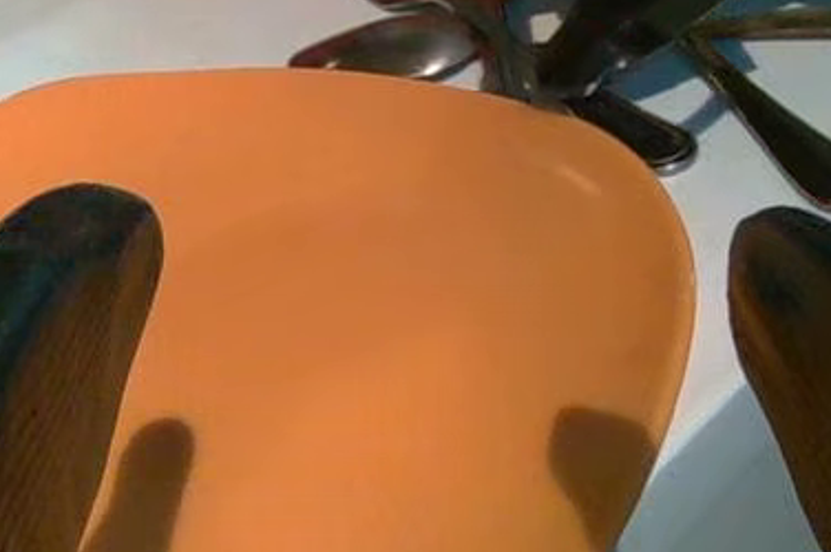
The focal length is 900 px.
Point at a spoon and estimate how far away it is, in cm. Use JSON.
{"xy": [425, 45], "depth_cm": 29.4}
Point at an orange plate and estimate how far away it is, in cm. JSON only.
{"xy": [409, 372], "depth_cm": 18.5}
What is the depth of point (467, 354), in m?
0.184
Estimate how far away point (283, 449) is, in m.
0.176
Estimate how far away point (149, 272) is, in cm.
9.9
